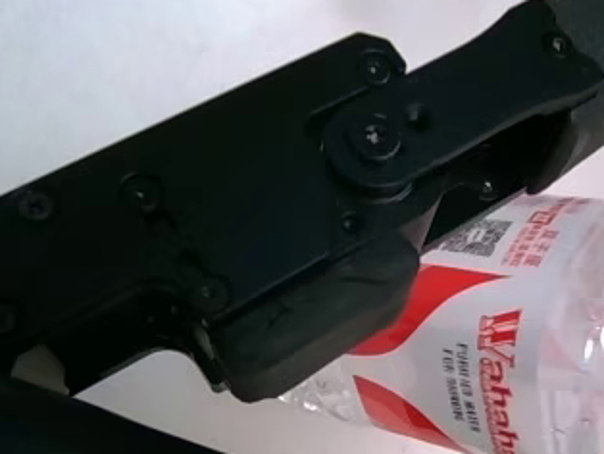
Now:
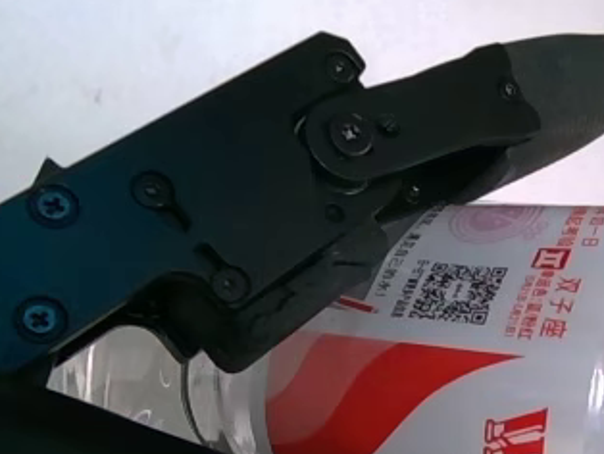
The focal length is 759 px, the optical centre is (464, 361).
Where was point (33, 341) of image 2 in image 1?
on the gripper
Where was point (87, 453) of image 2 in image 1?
on the gripper
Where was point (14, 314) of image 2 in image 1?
on the gripper
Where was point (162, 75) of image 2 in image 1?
out of view
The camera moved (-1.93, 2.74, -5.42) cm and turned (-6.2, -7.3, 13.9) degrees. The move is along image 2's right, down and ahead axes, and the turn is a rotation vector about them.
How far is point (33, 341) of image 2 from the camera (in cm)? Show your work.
In image 1: it moves with the camera, so can't triangulate
Depth by eye ≈ 6.5 cm
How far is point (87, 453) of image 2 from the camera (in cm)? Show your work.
In image 1: it moves with the camera, so can't triangulate
Depth by eye ≈ 5.6 cm
